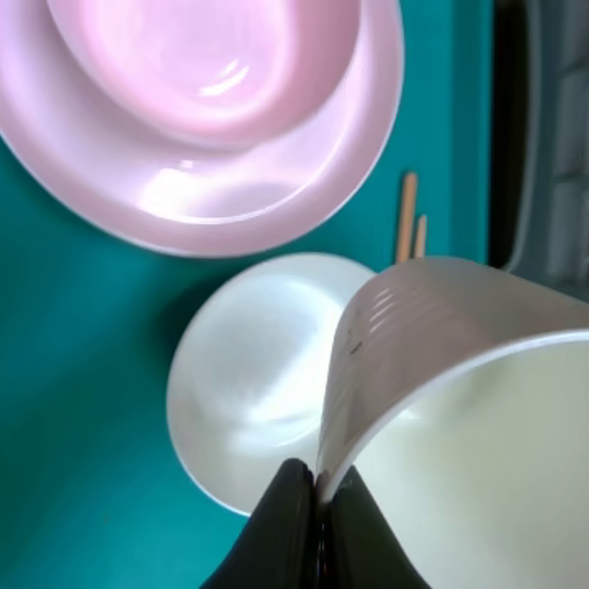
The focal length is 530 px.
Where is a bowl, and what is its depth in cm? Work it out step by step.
Position in the image: (221, 71)
Edge pixels: (89, 74), (344, 74)
Span in the image = 344 - 89 = 255 px
Physical span: about 11.2 cm
Depth = focal length * physical span / span in the image = 530 * 11.2 / 255 = 23.3 cm
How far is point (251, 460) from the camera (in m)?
0.255
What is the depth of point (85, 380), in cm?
24.3
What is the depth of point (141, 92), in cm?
22.8
